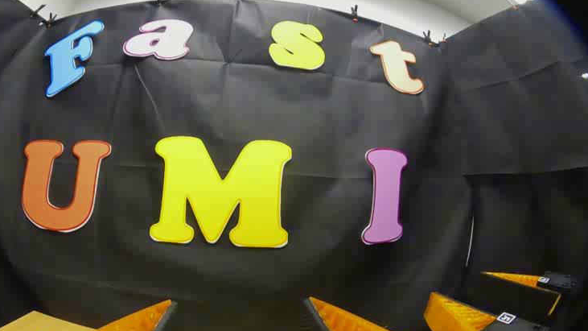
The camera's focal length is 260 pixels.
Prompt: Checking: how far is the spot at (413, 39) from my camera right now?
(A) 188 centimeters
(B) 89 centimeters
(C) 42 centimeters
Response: B

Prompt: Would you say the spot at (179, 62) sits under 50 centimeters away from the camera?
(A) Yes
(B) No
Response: B

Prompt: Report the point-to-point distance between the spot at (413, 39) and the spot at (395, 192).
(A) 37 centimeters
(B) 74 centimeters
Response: B

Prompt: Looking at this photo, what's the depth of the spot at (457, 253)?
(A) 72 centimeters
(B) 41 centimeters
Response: A

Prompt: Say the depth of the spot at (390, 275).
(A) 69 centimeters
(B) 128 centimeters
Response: A

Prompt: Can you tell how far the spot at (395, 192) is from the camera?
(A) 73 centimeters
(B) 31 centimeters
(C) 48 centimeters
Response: A

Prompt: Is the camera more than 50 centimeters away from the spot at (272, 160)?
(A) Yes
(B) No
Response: A

